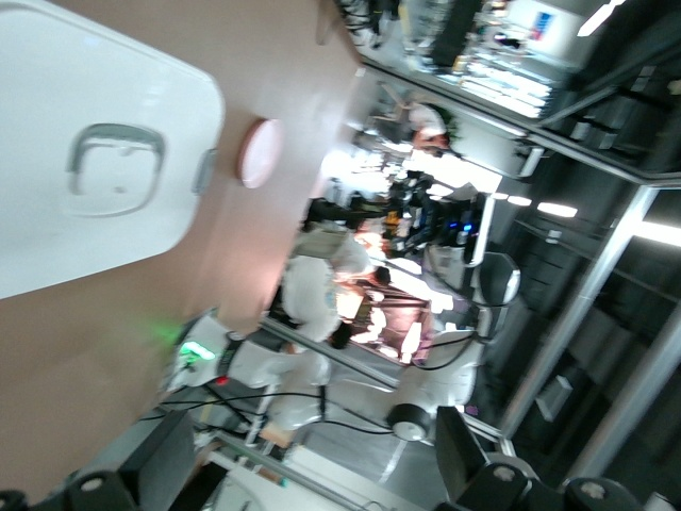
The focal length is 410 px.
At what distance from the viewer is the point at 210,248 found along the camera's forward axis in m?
1.03

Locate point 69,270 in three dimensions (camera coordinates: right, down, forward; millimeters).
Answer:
(-271, 11, 404)

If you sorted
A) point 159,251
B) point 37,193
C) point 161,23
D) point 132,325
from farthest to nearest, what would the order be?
point 132,325 → point 161,23 → point 159,251 → point 37,193

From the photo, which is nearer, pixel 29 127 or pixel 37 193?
pixel 29 127

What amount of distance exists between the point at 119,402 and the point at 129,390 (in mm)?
32

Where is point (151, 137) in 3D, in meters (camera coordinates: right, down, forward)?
(-0.200, -0.127, 0.426)

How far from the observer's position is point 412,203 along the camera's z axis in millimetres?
627

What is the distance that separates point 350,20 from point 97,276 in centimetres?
105.6

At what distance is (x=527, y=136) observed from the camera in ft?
4.68

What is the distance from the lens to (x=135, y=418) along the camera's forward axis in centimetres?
102.9

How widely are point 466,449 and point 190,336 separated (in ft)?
3.50

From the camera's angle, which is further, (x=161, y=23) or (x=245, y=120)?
(x=245, y=120)

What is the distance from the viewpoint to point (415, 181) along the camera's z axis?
64.3 cm

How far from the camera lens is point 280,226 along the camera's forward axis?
58.65 inches

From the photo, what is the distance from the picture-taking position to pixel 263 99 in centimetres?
96.4

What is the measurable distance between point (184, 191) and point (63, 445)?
61.1cm

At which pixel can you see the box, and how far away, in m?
[84, 181], 0.368 m

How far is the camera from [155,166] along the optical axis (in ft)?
1.49
